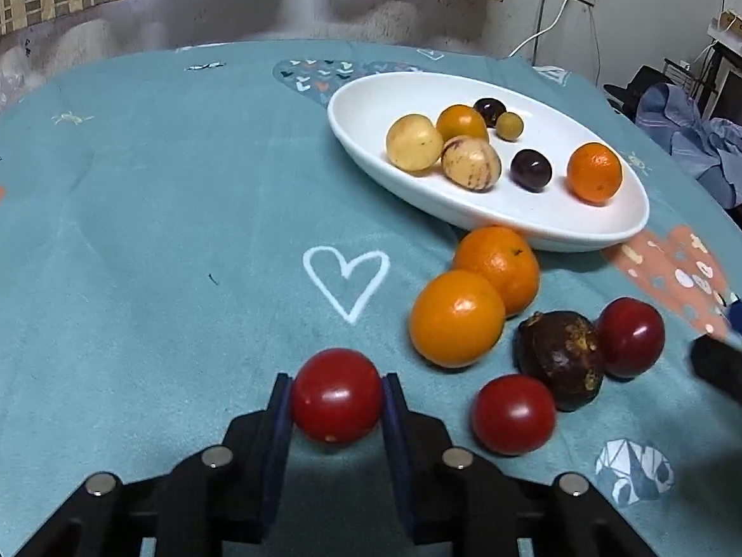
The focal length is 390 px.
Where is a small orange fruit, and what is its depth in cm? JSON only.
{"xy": [456, 318], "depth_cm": 14.0}
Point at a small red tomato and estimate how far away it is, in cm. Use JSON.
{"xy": [336, 390], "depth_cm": 10.6}
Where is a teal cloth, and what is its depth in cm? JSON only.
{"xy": [129, 295], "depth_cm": 17.1}
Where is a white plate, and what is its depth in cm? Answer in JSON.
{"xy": [548, 131], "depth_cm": 31.8}
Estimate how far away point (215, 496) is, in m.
0.068
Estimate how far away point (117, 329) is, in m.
0.158
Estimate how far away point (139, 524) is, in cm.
6.2
